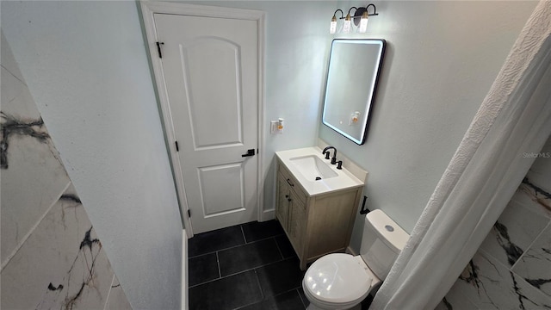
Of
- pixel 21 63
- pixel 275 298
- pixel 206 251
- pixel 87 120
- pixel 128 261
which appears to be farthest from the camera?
pixel 206 251

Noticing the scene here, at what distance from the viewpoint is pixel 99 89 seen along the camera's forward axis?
628 mm

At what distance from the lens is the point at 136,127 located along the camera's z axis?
3.13ft

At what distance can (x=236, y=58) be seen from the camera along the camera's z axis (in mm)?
1758

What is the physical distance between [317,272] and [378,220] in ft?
1.76

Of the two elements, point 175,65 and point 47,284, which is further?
point 175,65

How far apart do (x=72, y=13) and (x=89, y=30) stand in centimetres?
8

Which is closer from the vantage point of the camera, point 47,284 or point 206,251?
point 47,284

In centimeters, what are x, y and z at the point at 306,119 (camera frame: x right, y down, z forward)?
(30, -34, 215)

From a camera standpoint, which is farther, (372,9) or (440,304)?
(372,9)

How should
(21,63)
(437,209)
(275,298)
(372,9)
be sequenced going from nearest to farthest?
(21,63) < (437,209) < (372,9) < (275,298)

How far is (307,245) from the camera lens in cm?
185

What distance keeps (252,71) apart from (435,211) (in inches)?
60.2

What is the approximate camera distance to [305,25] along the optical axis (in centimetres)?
178

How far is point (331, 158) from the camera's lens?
6.61 feet

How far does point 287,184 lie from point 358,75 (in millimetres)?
1061

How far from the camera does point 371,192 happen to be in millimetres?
1691

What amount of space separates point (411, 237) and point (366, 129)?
79 centimetres

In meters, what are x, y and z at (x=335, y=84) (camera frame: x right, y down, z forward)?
(0.50, -0.59, 1.90)

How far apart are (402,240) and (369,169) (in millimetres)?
521

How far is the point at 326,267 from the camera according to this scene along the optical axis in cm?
151

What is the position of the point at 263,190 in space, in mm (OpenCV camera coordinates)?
(-131, 374, 2357)

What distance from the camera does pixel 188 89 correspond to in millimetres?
1740
